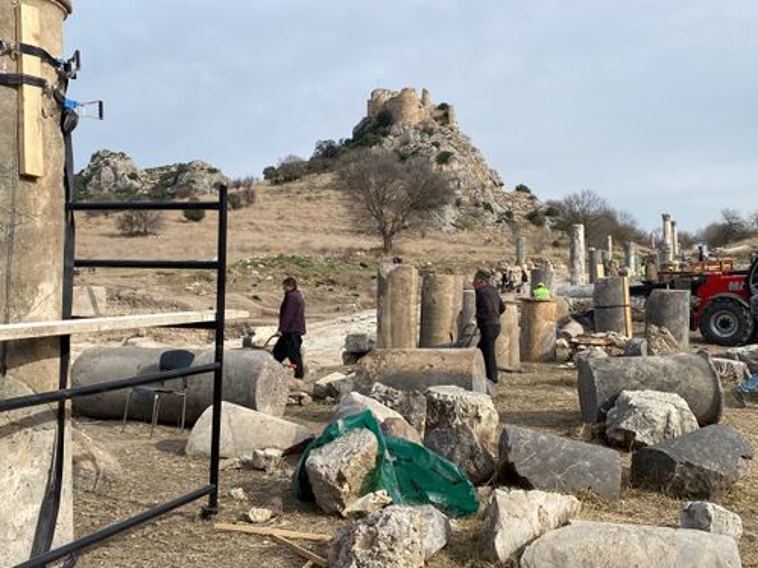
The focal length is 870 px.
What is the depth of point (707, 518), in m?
5.055
